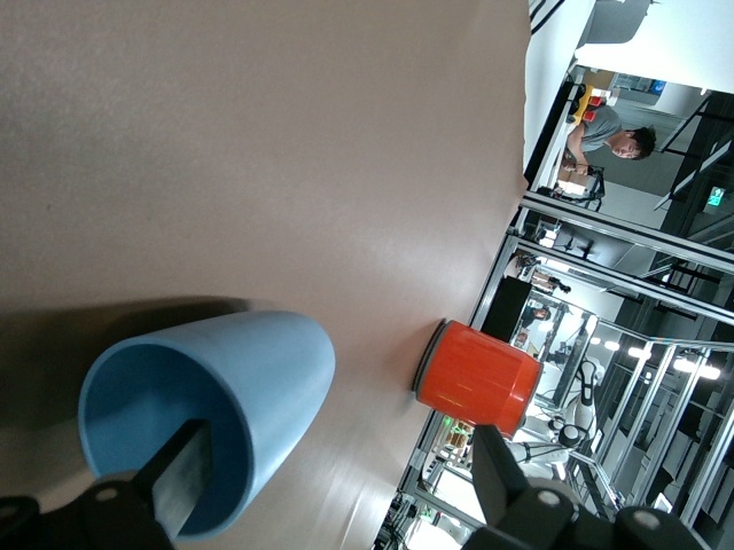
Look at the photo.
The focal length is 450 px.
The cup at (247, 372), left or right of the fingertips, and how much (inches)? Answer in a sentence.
It's 1.4 inches to the left.
